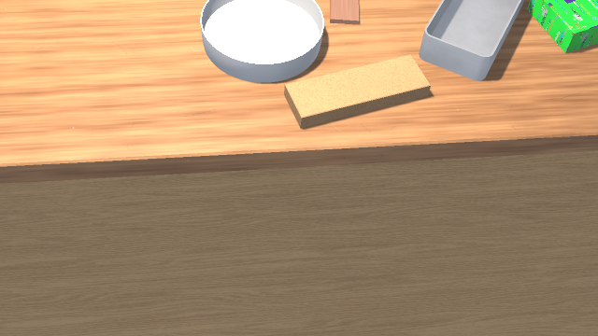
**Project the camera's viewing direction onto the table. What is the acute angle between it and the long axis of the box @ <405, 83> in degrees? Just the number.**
64

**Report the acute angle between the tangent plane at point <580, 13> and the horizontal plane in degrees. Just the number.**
0

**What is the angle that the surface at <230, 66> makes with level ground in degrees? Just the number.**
86

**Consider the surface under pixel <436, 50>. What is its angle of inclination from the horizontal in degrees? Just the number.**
90

